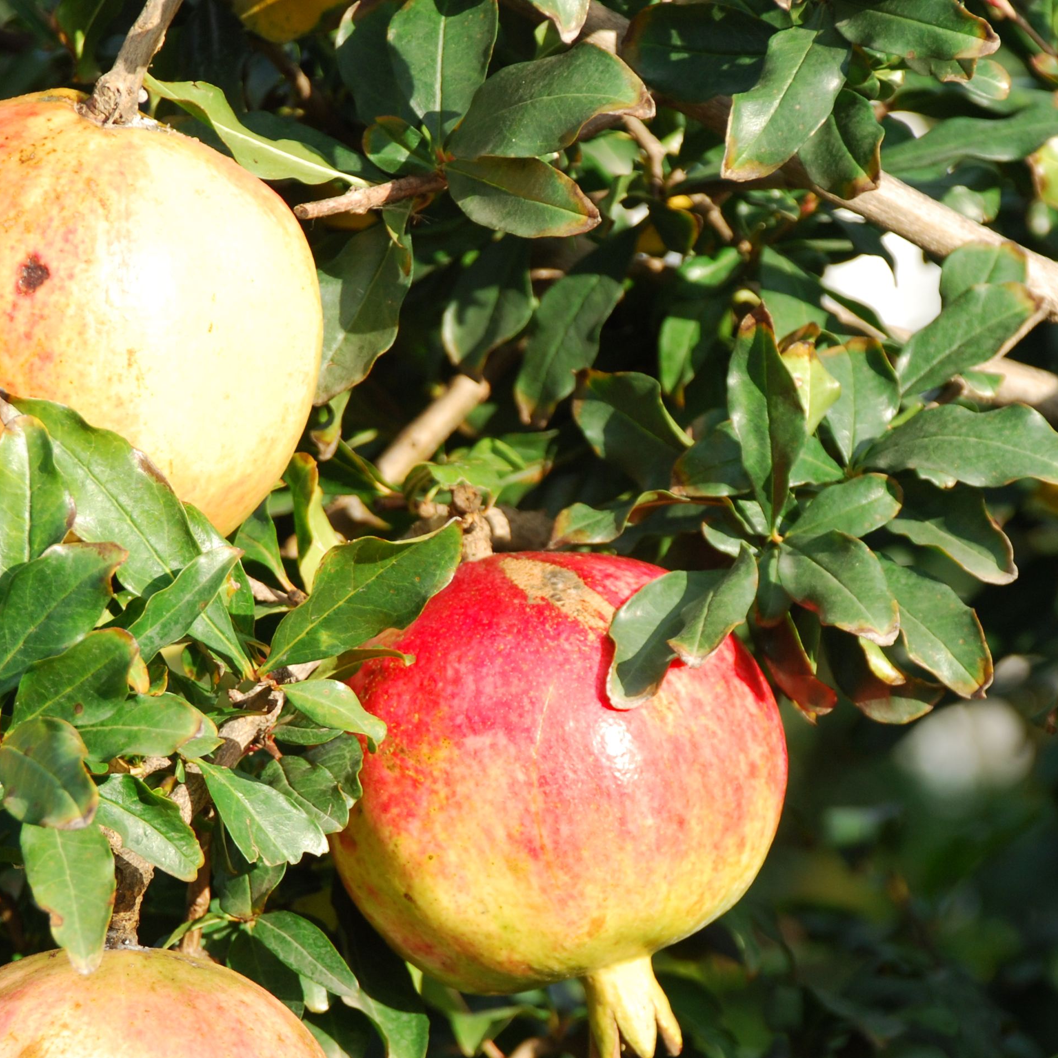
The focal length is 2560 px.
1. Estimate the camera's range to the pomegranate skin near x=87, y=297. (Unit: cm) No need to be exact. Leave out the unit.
46
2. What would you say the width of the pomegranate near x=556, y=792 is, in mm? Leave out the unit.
88
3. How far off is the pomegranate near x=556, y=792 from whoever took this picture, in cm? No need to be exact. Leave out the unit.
48
